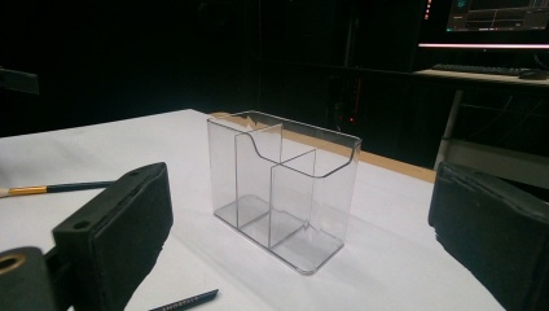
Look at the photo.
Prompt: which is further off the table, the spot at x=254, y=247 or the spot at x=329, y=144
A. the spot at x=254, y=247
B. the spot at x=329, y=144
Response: B

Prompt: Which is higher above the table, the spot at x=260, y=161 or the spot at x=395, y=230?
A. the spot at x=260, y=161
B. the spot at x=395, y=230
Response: A

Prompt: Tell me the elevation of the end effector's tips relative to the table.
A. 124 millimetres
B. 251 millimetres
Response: A

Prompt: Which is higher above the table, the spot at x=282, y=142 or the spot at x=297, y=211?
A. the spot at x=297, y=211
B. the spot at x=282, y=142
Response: B

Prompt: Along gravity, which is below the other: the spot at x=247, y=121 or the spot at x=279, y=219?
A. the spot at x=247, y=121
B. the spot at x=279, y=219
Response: B

